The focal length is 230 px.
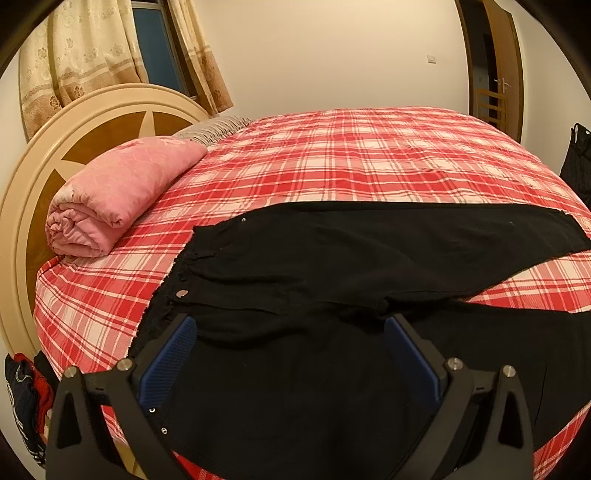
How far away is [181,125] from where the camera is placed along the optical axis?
41.55 inches

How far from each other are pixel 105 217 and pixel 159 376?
1.396ft

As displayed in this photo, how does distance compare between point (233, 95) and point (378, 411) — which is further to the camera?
point (233, 95)

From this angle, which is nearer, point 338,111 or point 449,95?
point 338,111

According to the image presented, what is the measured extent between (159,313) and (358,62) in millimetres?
1939

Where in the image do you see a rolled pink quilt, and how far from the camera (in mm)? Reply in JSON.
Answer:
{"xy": [115, 199], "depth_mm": 342}

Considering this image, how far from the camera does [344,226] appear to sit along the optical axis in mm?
283

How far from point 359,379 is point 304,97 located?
1.796 m

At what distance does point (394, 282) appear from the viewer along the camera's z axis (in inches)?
7.28

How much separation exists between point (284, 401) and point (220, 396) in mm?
54

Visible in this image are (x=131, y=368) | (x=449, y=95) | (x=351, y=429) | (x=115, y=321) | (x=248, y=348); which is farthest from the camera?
(x=449, y=95)

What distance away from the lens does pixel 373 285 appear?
0.617ft

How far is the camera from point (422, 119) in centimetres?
69.5

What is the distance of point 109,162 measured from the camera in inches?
15.23

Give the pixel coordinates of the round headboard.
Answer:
(33, 177)

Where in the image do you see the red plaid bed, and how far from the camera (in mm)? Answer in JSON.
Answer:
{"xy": [351, 155], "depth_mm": 467}

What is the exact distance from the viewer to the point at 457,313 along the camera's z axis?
0.159 m

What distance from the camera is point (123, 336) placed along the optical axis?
21.9cm

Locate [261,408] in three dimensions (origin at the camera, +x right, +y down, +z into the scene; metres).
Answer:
(-0.021, 0.119, 0.141)

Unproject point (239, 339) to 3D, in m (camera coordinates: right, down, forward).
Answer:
(-0.043, 0.076, 0.181)
